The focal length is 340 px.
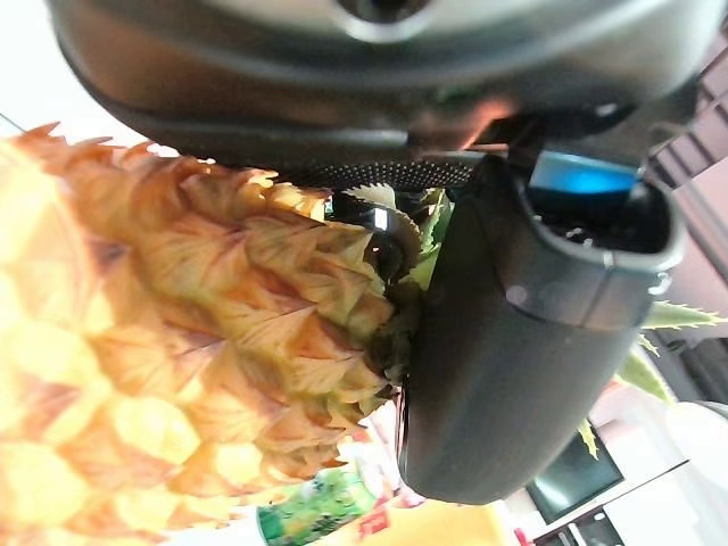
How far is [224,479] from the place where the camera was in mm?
72

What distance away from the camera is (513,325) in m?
0.050

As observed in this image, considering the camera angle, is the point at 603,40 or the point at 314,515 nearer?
the point at 603,40

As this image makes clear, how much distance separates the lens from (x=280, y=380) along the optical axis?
7.1 cm

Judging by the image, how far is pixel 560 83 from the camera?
47 mm

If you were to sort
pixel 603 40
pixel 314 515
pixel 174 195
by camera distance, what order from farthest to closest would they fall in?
pixel 314 515
pixel 174 195
pixel 603 40

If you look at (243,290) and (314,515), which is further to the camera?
(314,515)

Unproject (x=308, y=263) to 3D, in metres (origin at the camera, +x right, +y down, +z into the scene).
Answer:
(-0.015, -0.005, 0.072)

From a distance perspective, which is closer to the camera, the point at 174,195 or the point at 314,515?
the point at 174,195

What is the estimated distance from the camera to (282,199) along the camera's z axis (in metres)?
0.075

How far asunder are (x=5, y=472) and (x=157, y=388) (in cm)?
2.5

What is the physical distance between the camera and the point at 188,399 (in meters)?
0.064

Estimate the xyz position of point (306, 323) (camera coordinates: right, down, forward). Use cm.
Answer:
(-1.5, 0.7, 7.0)

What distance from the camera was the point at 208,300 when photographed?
65 mm

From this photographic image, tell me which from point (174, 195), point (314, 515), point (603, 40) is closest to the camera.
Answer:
point (603, 40)

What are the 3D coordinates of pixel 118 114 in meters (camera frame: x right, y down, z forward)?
(-0.042, -0.028, 0.055)

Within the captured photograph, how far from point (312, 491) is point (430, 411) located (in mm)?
271

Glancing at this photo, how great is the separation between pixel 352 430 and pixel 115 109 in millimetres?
75

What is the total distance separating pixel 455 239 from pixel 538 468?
0.159 feet

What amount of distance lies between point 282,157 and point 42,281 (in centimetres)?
4.3

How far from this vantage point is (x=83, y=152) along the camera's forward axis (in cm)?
6.4

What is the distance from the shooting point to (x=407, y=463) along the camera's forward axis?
0.254 feet
